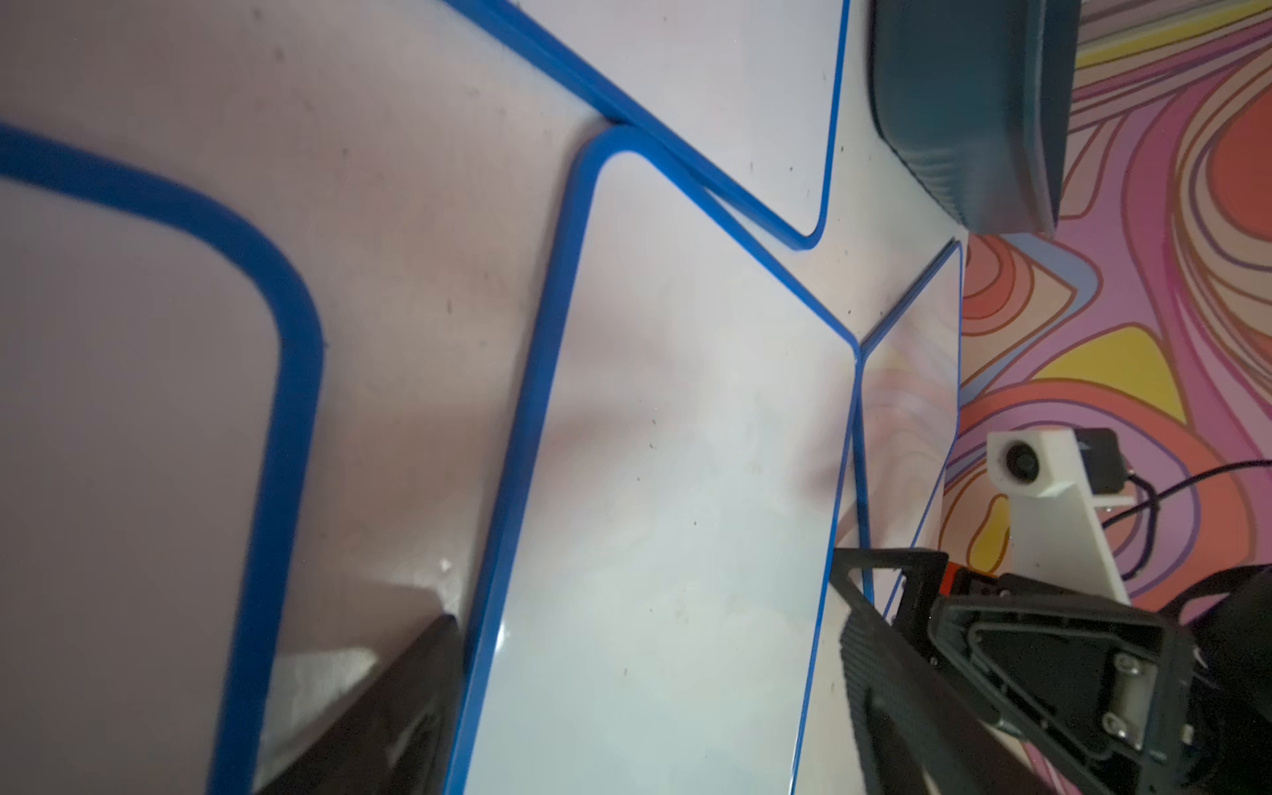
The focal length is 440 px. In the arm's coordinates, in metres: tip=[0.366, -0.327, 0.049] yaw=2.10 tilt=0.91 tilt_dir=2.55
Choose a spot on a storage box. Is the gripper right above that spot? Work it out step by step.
Storage box: at (964, 103)
Spot straight below the gripper: (542, 586)
Error right in the picture: about 0.215 m
Error up in the picture: about 0.166 m
Picture right, in the arm's axes = (cos(yaw), sin(yaw)) = (cos(2.10), sin(2.10)) = (-0.505, 0.863)
Picture up, in the arm's axes = (-sin(yaw), cos(yaw)) = (-0.863, -0.505)
Move = error right * picture right + error up * picture up = 0.215 * (-0.505, 0.863) + 0.166 * (-0.863, -0.505) = (-0.252, 0.102) m
Target = tip + move = (0.366, -0.327) + (-0.252, 0.102) = (0.114, -0.225) m
Distance to move = sqrt((-0.252)^2 + 0.102^2) = 0.272 m
Lined up (within 0.02 m)? 0.272 >= 0.02, so no
